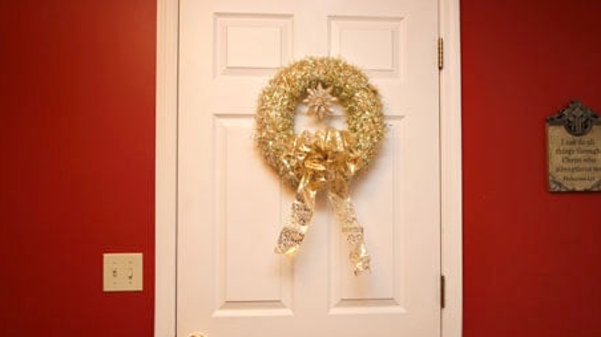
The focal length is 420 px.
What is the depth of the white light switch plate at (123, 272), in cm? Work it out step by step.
Endpoints: (102, 272), (143, 272)
Real size ≈ 12.4 cm
Size in pixels = 143 − 102 = 41 px
Depth = focal length × real size / size in pixels = 420 × 12.4 / 41 = 127.0 cm
